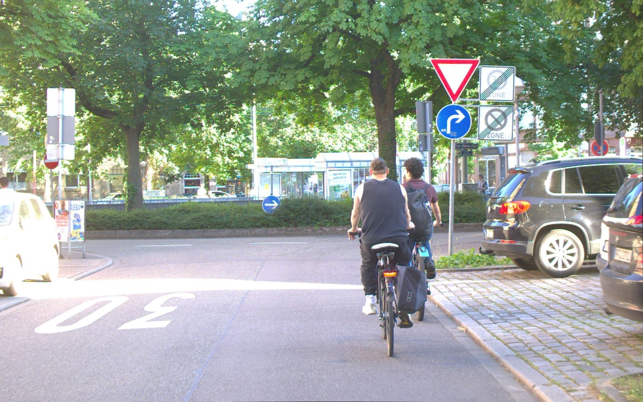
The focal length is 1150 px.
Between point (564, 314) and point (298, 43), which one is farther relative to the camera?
point (298, 43)

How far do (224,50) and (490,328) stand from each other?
2451cm

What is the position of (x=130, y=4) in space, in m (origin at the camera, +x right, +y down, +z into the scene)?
(-6.15, -6.21, 37.32)

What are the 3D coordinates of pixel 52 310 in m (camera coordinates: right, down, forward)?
(-3.37, 1.42, 14.49)

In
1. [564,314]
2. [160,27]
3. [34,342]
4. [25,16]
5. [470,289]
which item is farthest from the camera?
[160,27]

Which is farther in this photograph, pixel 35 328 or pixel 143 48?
pixel 143 48

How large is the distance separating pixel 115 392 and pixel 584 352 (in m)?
3.96

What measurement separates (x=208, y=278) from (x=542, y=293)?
6067mm

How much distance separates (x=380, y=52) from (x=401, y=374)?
89.5 ft

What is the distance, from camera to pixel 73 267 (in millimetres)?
21710

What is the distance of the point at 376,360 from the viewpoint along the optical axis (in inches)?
386

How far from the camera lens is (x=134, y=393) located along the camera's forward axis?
827 centimetres

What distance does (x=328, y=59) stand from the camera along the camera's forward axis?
122ft

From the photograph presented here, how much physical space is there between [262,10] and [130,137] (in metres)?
7.99

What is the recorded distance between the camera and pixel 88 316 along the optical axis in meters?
13.7

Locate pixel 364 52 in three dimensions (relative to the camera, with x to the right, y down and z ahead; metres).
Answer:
(1.46, -4.66, 37.26)

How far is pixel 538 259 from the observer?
54.7 feet

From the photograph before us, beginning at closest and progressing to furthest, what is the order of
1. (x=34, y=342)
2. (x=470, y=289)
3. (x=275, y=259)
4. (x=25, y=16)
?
(x=34, y=342) < (x=470, y=289) < (x=275, y=259) < (x=25, y=16)

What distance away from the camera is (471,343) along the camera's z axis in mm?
11014

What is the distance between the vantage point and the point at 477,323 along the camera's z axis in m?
12.1

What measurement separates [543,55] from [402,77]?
5.76 metres

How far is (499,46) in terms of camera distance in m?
42.6

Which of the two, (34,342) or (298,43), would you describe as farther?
(298,43)
